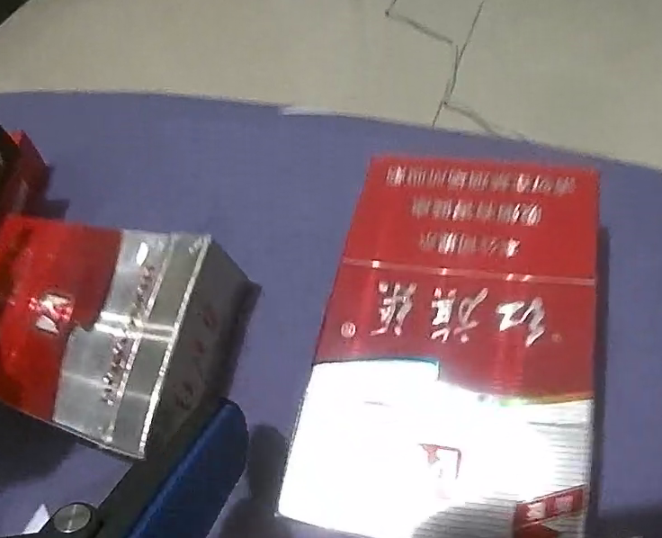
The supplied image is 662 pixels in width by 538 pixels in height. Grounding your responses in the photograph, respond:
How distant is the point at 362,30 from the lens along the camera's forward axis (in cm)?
109.2

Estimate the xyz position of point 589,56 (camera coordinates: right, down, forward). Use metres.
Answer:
(0.493, -0.421, 0.951)

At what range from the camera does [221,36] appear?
1171 millimetres

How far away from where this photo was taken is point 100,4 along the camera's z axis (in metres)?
1.396

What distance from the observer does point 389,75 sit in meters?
1.000

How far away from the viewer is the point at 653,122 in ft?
2.740

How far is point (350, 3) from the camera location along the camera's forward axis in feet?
3.793

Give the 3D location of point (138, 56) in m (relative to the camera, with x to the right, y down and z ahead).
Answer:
(-0.472, -0.479, 1.194)

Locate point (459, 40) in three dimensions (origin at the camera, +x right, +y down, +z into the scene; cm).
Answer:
(24.2, -45.6, 102.8)

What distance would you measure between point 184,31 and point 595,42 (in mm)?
924

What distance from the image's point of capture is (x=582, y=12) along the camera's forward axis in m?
1.032

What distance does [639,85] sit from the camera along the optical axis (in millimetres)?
888

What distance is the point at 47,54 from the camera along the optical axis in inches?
51.42
